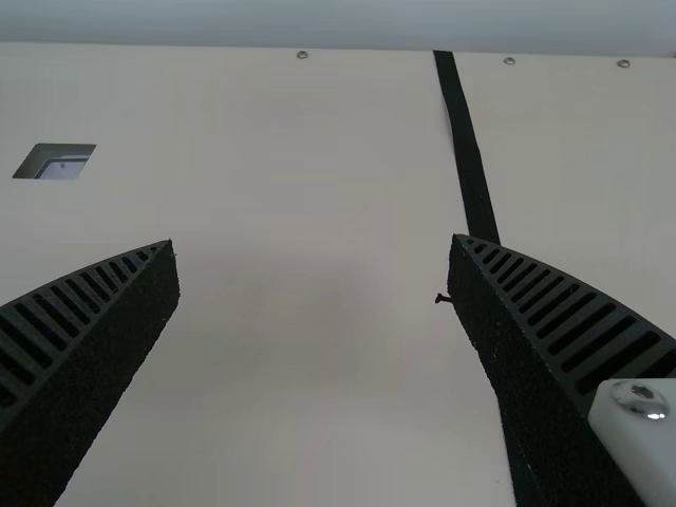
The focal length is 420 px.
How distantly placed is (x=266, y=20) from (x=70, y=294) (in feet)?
1.855

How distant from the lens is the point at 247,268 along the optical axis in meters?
0.332

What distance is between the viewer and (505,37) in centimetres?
55.9

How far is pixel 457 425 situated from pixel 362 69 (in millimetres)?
421

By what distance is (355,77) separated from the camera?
49.8 centimetres

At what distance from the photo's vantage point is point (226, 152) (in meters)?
0.416

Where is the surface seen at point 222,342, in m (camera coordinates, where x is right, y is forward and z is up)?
(-0.083, 0.294, -0.064)

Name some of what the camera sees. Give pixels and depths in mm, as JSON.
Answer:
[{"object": "black strip", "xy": [466, 149], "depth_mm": 419}]

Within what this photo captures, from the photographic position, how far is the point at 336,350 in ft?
0.954

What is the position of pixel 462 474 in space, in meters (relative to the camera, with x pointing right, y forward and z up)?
(0.073, 0.245, -0.132)

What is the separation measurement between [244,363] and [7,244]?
238 mm

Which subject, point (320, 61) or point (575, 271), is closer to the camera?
point (575, 271)

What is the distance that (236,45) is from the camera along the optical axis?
1.886 feet

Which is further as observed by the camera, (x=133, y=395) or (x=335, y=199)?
(x=335, y=199)

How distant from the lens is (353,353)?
0.290 m

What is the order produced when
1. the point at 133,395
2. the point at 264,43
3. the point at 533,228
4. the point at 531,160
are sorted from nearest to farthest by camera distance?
the point at 133,395, the point at 533,228, the point at 531,160, the point at 264,43

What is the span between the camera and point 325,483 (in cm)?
24.1

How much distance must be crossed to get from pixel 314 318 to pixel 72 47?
521 mm
